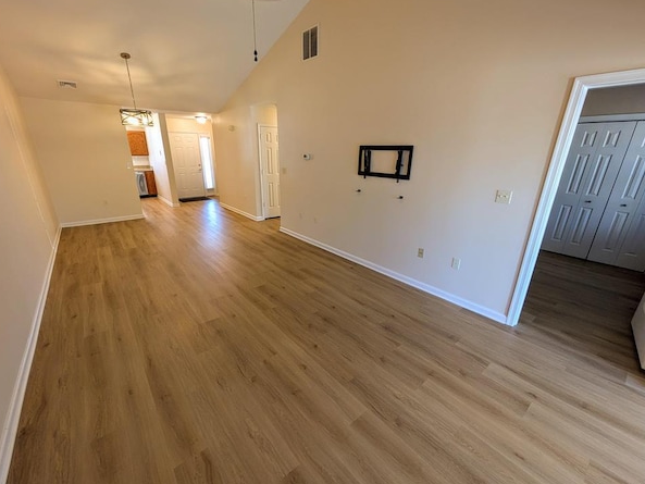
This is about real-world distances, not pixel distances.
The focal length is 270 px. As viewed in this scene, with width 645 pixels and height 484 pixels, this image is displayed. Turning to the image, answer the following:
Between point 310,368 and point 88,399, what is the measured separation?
1.44 m

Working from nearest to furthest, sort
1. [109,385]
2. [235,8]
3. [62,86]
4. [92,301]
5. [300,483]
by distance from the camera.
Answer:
[300,483]
[109,385]
[92,301]
[235,8]
[62,86]

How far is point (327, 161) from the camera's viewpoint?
3988 millimetres

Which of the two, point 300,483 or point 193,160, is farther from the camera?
point 193,160

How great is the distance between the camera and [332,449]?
1.43 meters

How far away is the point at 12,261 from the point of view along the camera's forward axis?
2082 millimetres

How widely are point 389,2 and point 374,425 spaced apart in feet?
12.6

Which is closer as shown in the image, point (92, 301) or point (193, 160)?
point (92, 301)

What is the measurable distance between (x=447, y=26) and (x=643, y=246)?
403cm

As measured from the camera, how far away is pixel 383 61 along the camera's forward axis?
3.03 metres

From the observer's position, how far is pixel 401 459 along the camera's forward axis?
140 cm

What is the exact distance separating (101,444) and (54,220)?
5.47 meters

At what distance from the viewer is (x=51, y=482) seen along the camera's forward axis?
1.21 m

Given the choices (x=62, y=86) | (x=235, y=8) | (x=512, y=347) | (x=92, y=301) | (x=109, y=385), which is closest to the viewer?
(x=109, y=385)

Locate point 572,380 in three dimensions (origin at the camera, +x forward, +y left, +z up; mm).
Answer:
(1973, -1807, -1004)

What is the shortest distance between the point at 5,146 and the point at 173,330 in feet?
9.14

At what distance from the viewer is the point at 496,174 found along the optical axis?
2.45 meters

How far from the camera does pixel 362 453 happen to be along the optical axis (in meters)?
1.42

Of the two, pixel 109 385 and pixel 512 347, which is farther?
pixel 512 347

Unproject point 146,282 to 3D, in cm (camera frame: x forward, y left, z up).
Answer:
(314, 213, -49)

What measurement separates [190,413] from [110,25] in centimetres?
458

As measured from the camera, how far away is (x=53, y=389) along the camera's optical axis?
1695mm

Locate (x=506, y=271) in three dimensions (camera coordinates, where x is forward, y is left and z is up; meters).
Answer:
(2.54, -1.71, -0.28)
